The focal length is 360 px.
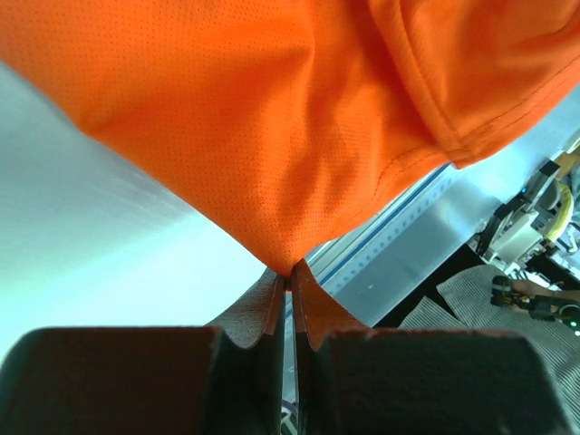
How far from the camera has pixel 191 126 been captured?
10.5cm

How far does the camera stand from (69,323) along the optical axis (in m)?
0.17

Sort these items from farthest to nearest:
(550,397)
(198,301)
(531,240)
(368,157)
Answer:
(531,240)
(198,301)
(368,157)
(550,397)

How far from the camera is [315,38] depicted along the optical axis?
0.403 ft

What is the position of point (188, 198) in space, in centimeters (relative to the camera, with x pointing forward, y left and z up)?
(10.7, 3.2, 0.8)

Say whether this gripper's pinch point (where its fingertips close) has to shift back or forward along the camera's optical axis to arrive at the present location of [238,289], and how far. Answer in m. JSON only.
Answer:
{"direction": "forward", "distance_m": 0.105}

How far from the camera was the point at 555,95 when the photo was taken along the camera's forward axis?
127 mm

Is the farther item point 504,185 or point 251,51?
point 504,185

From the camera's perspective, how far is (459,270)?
95.0cm

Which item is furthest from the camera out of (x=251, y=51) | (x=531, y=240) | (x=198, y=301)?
(x=531, y=240)

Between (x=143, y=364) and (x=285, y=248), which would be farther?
(x=285, y=248)

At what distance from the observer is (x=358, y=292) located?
47.6 cm

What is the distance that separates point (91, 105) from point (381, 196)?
108mm

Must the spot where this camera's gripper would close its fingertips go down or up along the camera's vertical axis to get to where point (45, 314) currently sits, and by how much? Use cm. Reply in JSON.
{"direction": "down", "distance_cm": 2.2}

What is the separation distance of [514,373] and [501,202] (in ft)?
2.57

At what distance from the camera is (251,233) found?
0.11m

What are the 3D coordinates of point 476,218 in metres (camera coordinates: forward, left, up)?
(0.648, -0.337, 0.008)

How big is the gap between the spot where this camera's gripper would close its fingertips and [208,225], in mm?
54

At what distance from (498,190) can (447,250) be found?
0.16 m

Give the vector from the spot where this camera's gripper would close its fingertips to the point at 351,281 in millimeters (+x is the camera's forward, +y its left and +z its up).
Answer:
(265, -70, -51)

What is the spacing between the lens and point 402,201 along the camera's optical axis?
33.4cm

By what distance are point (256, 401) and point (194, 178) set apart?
0.225 feet

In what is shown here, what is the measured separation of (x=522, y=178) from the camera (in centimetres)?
65.8

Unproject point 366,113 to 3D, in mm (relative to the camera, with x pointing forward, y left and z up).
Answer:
(136, -28, 42)

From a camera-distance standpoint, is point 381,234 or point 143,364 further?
point 381,234
